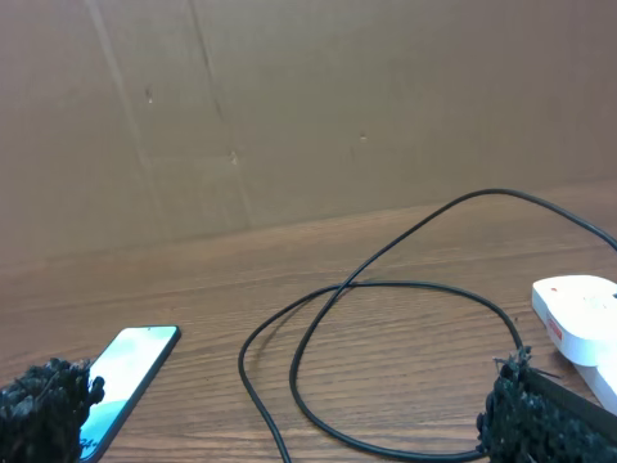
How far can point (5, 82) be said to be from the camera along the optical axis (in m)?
0.60

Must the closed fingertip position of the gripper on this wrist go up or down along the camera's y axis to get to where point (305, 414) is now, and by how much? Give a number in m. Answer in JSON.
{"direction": "down", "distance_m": 0.106}

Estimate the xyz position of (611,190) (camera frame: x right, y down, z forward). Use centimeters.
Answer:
(39.0, -5.2, 54.8)

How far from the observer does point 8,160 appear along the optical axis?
2.150ft

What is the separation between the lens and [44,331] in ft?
1.65

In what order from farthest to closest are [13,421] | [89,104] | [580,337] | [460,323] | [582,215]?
[89,104]
[582,215]
[460,323]
[580,337]
[13,421]

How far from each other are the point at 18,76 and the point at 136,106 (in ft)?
0.60

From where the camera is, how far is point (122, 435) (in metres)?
0.33

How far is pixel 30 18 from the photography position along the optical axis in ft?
1.84

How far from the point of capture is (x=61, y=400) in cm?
8.2

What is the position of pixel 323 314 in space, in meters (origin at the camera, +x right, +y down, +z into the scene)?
(0.015, 0.085, 0.428)

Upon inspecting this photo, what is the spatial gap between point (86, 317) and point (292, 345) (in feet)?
0.96

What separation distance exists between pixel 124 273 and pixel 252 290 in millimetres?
235

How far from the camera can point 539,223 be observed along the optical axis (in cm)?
50.9

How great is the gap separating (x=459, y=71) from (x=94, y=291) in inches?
22.65

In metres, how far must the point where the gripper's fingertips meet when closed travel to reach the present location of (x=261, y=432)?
0.25

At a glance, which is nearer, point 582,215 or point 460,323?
point 460,323

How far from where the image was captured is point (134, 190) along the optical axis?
25.88 inches

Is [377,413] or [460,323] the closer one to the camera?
[377,413]

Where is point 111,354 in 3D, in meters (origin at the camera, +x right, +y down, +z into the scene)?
(-0.205, 0.127, 0.424)

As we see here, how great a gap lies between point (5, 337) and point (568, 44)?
78.7 cm

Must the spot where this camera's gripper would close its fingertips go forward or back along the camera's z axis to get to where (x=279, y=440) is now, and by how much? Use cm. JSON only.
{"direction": "forward", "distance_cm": 18.5}

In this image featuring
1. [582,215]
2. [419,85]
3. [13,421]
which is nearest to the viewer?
[13,421]

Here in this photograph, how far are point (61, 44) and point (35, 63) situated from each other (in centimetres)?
5.4

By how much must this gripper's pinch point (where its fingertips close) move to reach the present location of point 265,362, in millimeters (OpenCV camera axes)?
(-36, 85, 287)

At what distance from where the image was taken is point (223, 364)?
1.274 feet

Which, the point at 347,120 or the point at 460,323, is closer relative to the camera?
the point at 460,323
